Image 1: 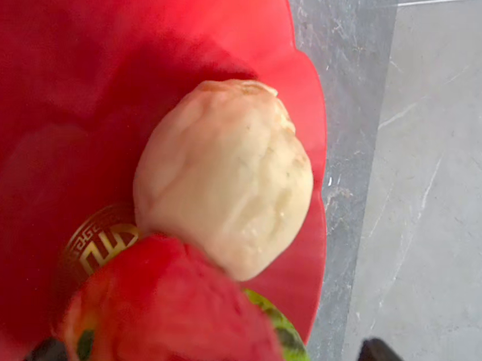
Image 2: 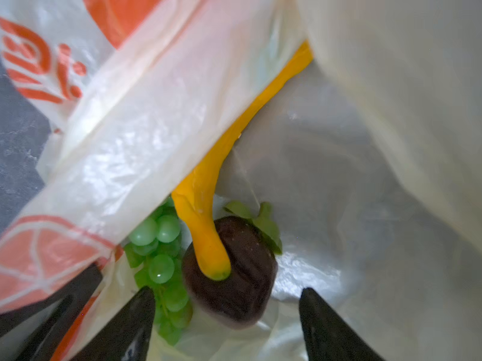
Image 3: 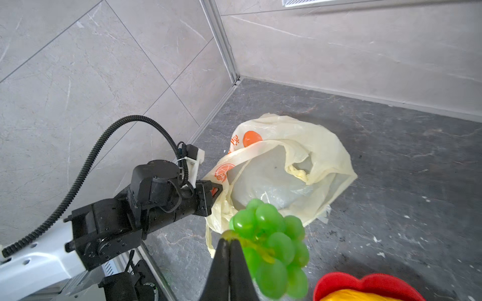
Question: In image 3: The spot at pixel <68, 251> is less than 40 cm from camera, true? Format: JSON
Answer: {"result": true}

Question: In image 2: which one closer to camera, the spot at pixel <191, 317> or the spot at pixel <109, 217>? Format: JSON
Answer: {"result": "spot at pixel <109, 217>"}

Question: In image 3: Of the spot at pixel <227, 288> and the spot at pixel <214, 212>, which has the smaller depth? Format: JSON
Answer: {"result": "spot at pixel <227, 288>"}

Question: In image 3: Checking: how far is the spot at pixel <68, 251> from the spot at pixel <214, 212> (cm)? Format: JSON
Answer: {"result_cm": 26.2}

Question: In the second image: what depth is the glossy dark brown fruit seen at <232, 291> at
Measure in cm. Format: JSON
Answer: {"result_cm": 11.0}

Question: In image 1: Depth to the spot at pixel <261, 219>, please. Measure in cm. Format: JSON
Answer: {"result_cm": 12.7}

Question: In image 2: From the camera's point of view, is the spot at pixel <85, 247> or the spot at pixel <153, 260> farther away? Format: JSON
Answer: {"result": "spot at pixel <153, 260>"}

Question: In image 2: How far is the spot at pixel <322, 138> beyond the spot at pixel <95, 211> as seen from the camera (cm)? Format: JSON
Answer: {"result_cm": 8.8}

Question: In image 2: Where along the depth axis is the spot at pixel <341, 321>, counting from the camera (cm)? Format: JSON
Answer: {"result_cm": 7.2}

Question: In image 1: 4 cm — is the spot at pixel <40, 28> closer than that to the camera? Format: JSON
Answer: {"result": false}

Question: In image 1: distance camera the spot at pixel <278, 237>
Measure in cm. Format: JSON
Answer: {"result_cm": 13.3}

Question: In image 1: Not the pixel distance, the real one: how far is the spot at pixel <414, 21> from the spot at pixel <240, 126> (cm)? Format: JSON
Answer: {"result_cm": 68.5}

